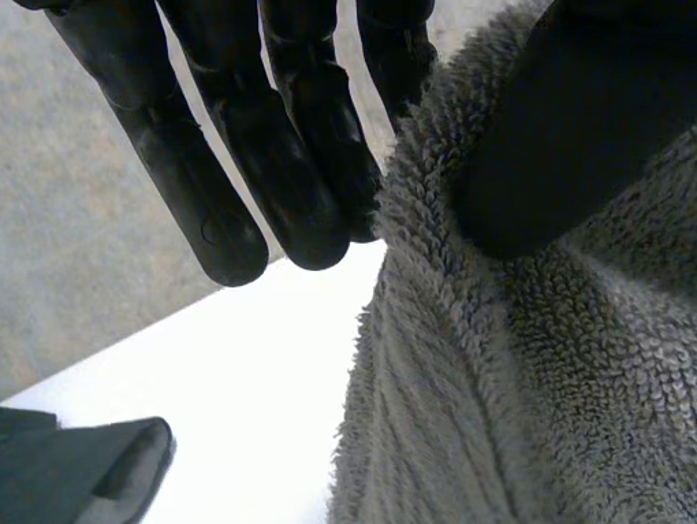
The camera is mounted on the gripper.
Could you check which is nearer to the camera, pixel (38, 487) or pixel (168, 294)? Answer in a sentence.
In this photo, of pixel (38, 487) and pixel (168, 294), the one closer to the camera is pixel (38, 487).

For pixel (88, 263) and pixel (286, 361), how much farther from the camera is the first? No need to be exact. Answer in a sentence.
Pixel (88, 263) is more remote from the camera than pixel (286, 361) by 19 cm.

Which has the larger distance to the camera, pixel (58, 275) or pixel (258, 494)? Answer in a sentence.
Between pixel (58, 275) and pixel (258, 494), the one lying at greater depth is pixel (58, 275).

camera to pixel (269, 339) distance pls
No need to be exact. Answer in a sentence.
The camera is separated from pixel (269, 339) by 47 cm.

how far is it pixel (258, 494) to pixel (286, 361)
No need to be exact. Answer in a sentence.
Pixel (258, 494) and pixel (286, 361) sit about 14 cm from each other.

